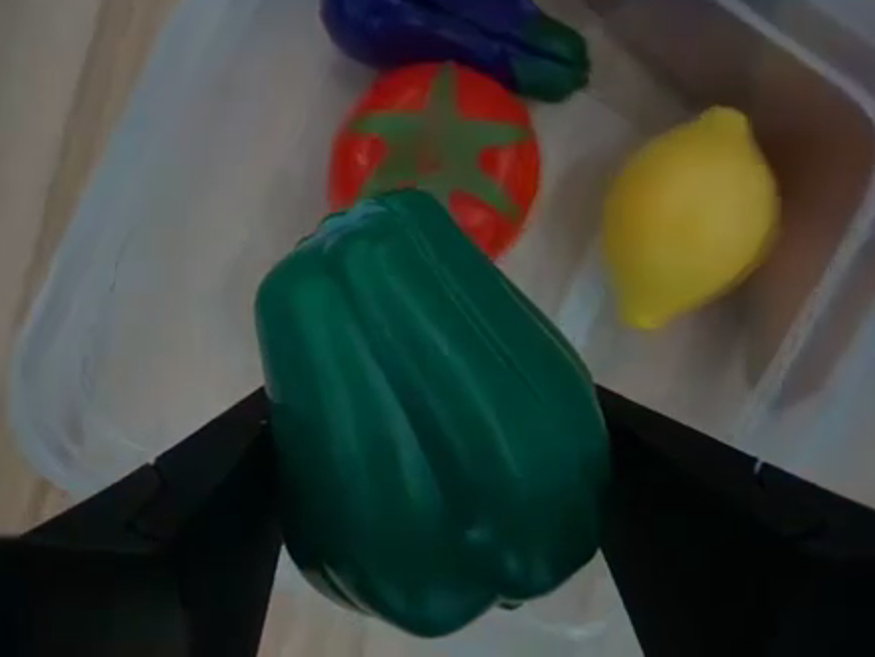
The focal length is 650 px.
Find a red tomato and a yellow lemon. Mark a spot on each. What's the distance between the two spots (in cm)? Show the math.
Red tomato: at (441, 141), depth ≈ 14.3 cm
Yellow lemon: at (687, 211), depth ≈ 16.3 cm
Gap in the image plane ≈ 6.6 cm
Depth gap = 16.3 − 14.3 = 2.0 cm
Total distance = √(gap in the image plane² + depth gap²) = √(6.6² + 2.0²) = 6.9 cm
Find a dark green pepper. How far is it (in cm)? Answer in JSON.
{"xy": [427, 419], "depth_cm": 6.9}
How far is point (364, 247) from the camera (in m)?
0.07
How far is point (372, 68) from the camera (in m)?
0.17
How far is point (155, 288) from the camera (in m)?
0.19
